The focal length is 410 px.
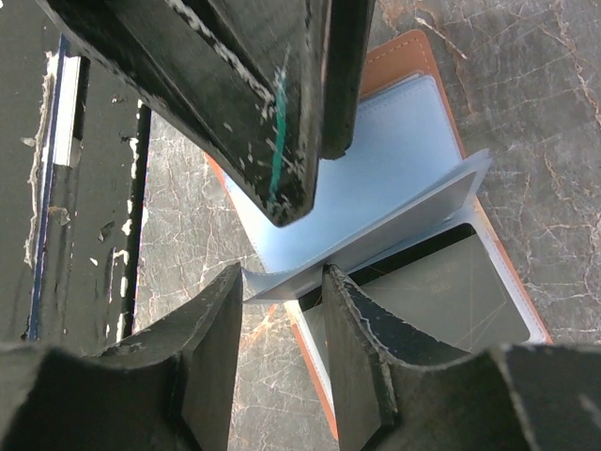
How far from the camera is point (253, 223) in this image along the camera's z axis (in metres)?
0.189

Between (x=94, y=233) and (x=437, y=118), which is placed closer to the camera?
(x=437, y=118)

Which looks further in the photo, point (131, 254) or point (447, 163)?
point (131, 254)

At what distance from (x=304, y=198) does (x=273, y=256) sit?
79mm

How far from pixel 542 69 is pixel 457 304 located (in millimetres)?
116

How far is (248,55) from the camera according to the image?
9.2cm

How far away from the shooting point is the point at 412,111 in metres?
0.164

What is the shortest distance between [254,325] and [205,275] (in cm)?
3.8

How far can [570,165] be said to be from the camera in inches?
7.22

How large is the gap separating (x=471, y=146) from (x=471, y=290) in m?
0.068

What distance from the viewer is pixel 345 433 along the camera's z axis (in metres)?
0.091

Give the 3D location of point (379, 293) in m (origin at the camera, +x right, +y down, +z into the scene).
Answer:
(0.035, 0.030, 0.180)

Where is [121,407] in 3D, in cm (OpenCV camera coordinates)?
(-2.1, 2.1, 4.7)

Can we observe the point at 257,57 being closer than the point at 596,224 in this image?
Yes

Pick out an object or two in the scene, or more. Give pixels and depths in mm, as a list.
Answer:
- grey card (444, 291): 177 mm

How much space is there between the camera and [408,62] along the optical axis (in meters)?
0.165

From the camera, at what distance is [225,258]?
0.705 feet

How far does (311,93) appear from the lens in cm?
9.3
